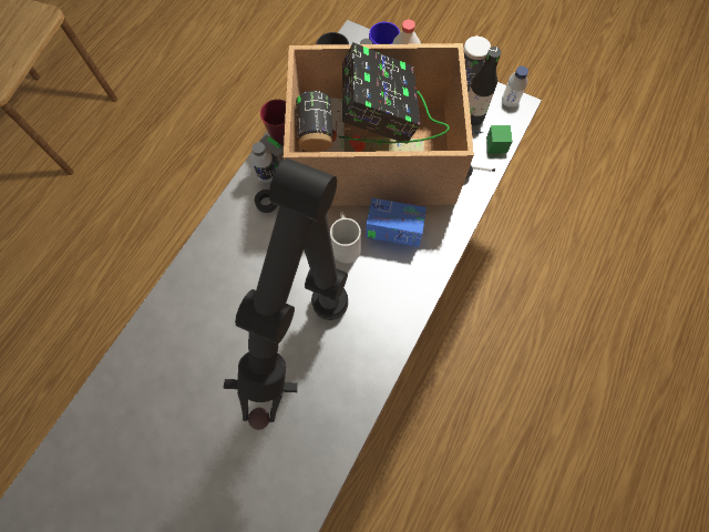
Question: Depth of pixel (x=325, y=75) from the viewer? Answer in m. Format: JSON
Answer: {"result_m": 1.28}

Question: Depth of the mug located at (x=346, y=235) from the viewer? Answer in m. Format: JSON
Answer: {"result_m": 1.25}

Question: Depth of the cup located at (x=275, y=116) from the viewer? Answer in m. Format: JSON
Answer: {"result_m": 1.33}

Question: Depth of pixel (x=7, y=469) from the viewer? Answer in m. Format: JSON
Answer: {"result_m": 1.71}

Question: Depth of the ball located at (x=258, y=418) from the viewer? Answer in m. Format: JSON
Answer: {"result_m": 0.94}

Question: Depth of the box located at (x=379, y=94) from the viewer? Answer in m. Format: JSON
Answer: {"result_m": 1.11}

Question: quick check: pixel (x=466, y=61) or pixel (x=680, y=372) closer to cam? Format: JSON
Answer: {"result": "pixel (x=466, y=61)"}

